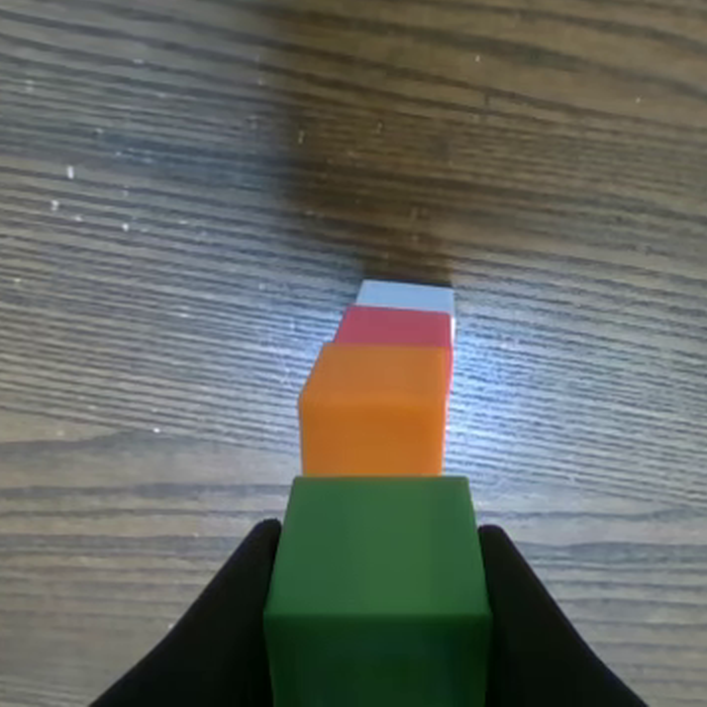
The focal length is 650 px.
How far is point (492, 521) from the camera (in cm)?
21.3
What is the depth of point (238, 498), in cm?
21.7
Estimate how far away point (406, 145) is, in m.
0.171
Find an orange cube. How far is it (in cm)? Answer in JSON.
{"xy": [375, 393], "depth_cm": 11.9}
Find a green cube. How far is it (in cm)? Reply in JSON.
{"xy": [379, 614], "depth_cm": 7.8}
